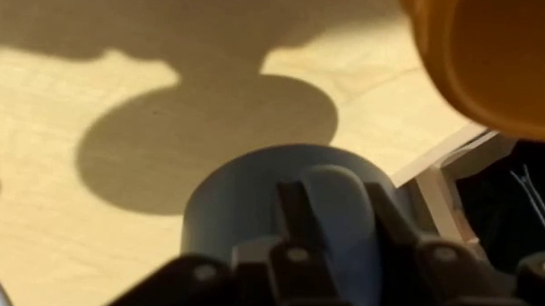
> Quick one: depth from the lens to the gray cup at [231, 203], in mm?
The camera sees the gray cup at [231, 203] at a depth of 185 mm.
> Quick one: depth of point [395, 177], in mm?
The camera sees point [395, 177] at a depth of 327 mm.
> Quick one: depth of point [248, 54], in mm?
The camera sees point [248, 54] at a depth of 234 mm.
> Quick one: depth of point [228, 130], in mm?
The camera sees point [228, 130] at a depth of 270 mm.
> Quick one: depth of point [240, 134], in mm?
The camera sees point [240, 134] at a depth of 274 mm.
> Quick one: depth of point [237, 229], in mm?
The camera sees point [237, 229] at a depth of 177 mm.
